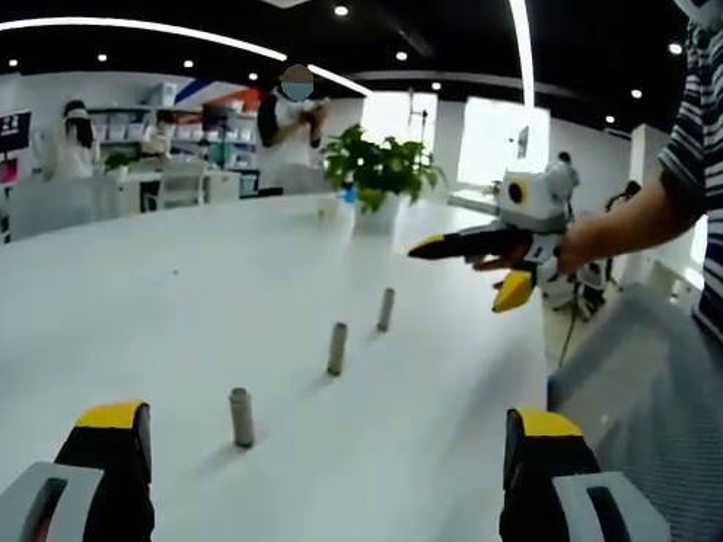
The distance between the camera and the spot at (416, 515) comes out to sixteen centimetres.
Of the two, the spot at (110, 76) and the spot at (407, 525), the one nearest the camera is the spot at (407, 525).
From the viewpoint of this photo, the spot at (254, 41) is three hundred fifty-four centimetres away.
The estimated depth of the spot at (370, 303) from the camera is forty-eight centimetres.
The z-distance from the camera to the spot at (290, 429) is twenty-three centimetres.
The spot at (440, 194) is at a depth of four hundred fifty-seven centimetres.
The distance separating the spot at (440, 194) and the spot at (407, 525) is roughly four hundred seventy-six centimetres.
